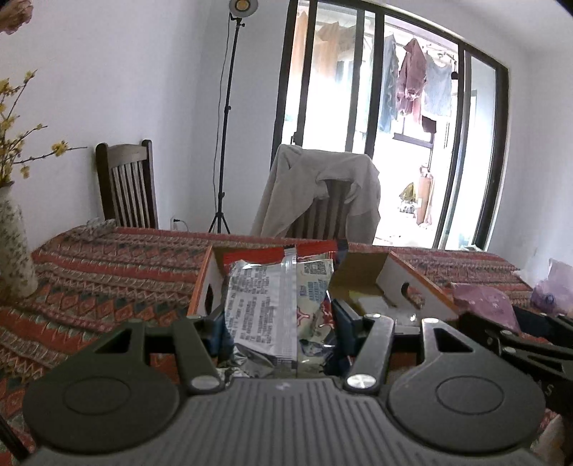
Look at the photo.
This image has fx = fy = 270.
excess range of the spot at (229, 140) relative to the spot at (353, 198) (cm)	56.7
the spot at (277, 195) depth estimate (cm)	119.6
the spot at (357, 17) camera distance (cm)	159.2
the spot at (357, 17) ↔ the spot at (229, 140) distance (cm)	153.5
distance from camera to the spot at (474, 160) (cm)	219.1
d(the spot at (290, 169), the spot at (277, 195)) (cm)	13.7
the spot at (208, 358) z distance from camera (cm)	7.0
